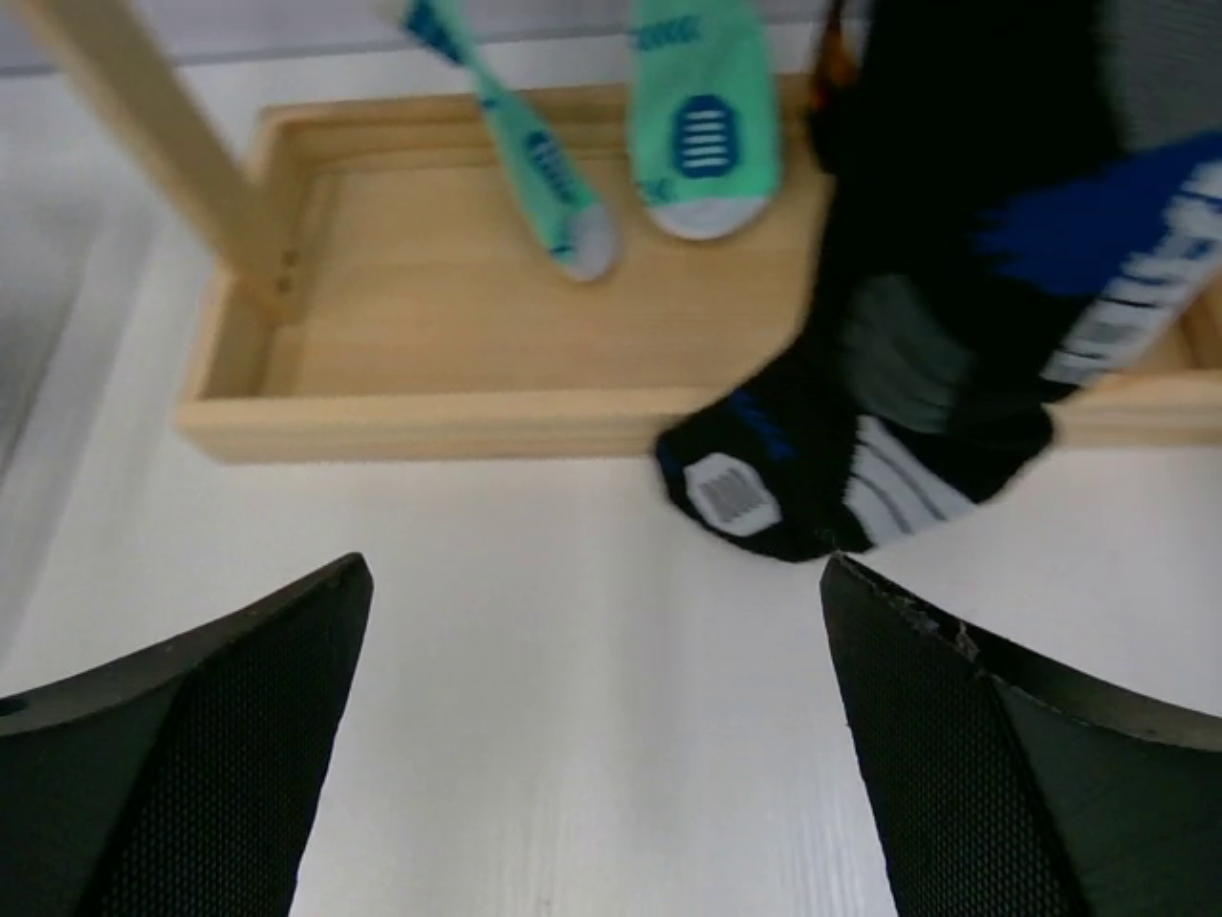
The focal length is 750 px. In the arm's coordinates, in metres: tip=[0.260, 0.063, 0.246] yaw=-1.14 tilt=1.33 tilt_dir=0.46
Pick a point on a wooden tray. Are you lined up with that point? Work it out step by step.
Wooden tray: at (392, 319)
Where the gripper would land, going straight down: (648, 721)
Offset right in the image ≈ -0.154 m
Offset up in the image ≈ 0.238 m
Image right, in the arm's axes = (cos(yaw), sin(yaw)) = (cos(-1.14), sin(-1.14)) = (0.418, -0.909)
Image up, in the arm's axes = (-sin(yaw), cos(yaw)) = (0.909, 0.418)
Move = offset right × image right + offset up × image up = -0.154 × (0.418, -0.909) + 0.238 × (0.909, 0.418) = (0.152, 0.239) m
New position = tip + move = (0.260, 0.063) + (0.152, 0.239) = (0.412, 0.302) m
Distance to move = √(0.152² + 0.239²) = 0.283 m
Lined up (within 0.02 m)? 0.283 ≥ 0.02, so no
